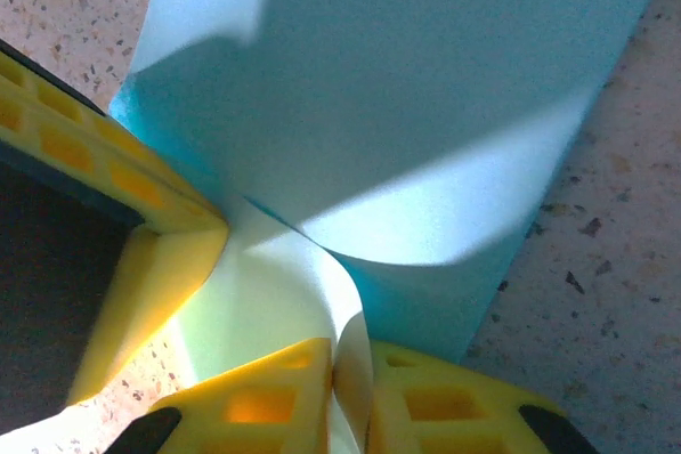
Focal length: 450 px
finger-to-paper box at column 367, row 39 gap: Can't see any paper box.
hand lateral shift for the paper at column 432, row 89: 1.6 centimeters to the right.
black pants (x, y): No black pants visible.
